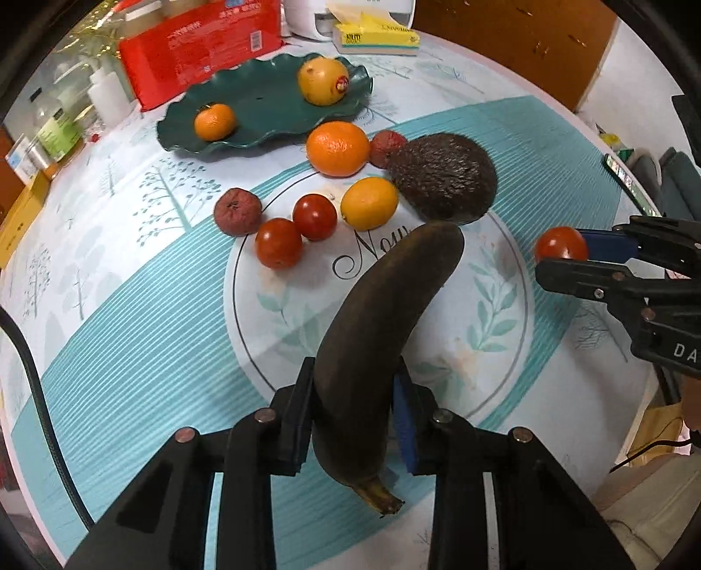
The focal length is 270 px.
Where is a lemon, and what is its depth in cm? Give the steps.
Position in the image: (369, 203)
Opposite edges: (351, 186), (387, 222)
Apparent size = sqrt((387 - 351)^2 + (222 - 186)^2) = 51 px
Actual size: about 3.0 cm
Depth = focal length * actual size / apparent size = 270 * 3.0 / 51 = 15.9 cm
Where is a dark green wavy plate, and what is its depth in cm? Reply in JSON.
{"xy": [272, 118], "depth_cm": 21.2}
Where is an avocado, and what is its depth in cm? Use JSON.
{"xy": [443, 175], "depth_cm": 12.9}
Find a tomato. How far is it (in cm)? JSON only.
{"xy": [560, 245], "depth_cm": 10.8}
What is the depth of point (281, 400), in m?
0.089
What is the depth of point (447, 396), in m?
0.131
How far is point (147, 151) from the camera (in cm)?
21.3
